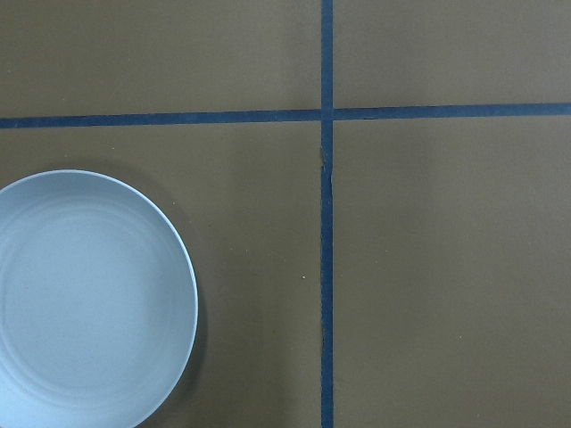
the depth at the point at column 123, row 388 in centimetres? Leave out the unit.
35.7
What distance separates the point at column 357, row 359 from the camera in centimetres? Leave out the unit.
34.8
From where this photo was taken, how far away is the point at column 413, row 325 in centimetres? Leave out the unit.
34.6
